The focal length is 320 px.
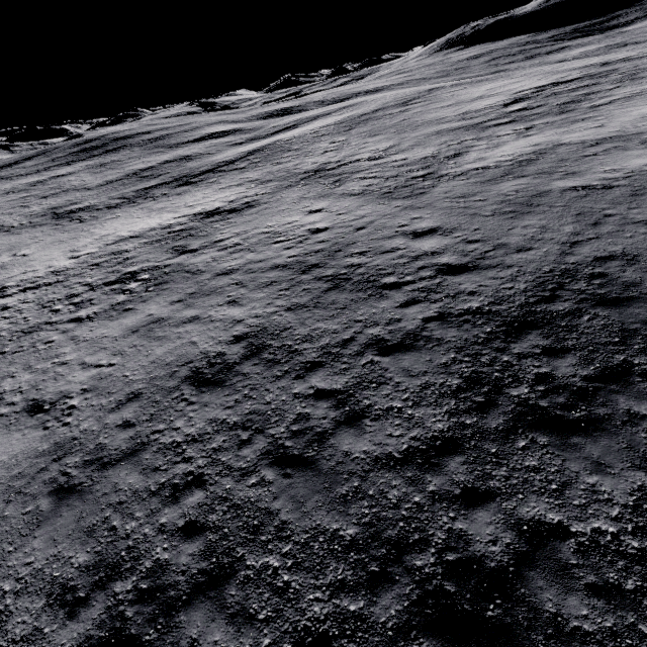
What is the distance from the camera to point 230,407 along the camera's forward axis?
9.08m

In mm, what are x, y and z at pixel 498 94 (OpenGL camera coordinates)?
(17147, 22385, -31625)

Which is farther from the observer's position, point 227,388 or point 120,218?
point 120,218

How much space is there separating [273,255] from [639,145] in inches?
671

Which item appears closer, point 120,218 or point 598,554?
point 598,554

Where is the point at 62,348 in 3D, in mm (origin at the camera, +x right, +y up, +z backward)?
(-11019, -1044, -13641)

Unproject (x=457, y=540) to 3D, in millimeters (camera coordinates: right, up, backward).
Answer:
(2387, -3865, -5766)

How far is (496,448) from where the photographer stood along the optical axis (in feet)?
21.9

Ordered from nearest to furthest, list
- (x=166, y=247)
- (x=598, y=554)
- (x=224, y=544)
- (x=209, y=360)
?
(x=598, y=554)
(x=224, y=544)
(x=209, y=360)
(x=166, y=247)

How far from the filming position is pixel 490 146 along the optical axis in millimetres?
19438

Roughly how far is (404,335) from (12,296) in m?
24.3

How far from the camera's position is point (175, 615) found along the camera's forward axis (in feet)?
19.2

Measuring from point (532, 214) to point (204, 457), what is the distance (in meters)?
13.9

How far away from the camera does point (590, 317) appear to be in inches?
327

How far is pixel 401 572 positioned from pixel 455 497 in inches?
64.7

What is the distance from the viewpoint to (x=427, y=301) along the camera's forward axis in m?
10.4

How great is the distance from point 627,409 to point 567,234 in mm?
6766

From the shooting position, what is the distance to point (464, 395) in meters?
7.68

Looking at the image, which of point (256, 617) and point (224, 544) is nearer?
point (256, 617)

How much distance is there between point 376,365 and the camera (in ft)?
29.5

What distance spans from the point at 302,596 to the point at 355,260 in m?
10.9

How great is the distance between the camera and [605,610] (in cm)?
476

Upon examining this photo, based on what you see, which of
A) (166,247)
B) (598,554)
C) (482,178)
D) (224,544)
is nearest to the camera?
(598,554)
